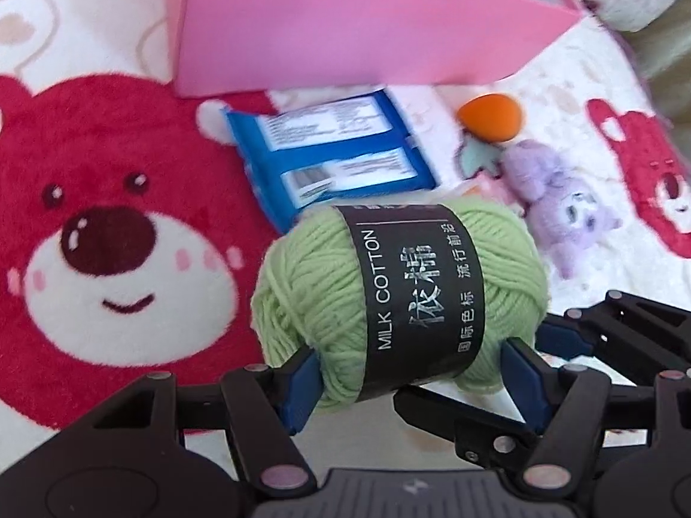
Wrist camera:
> After turning the image a quarter turn counterclockwise, would the blue wipes pack sit above or below the purple plush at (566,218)?
below
> Pushing it toward the image centre, which direction does the purple plush go: left or right?
left
> Say the orange egg-shaped sponge is blown rightward. Does it drift toward the middle or the edge of the image?
the edge
> Turn this photo 90° to the right: does the blue wipes pack end up below or above the orange egg-shaped sponge?
above
> Counting pixel rows from the top of the image, which of the purple plush or the orange egg-shaped sponge has the higher row index?
the purple plush
